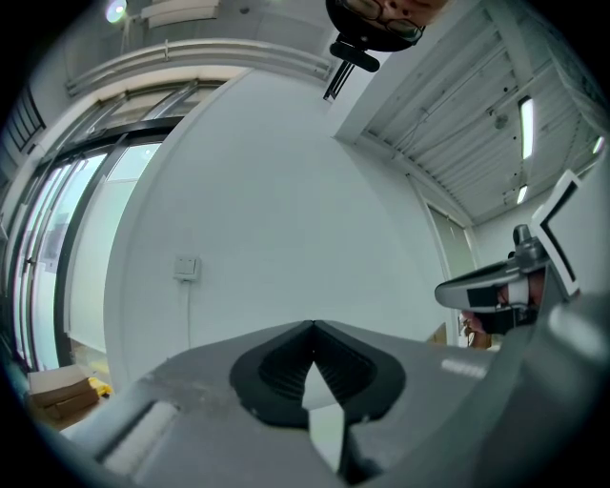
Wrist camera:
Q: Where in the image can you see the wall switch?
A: (187, 269)
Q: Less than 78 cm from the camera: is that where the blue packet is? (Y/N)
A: No blue packet in view, so I can't say.
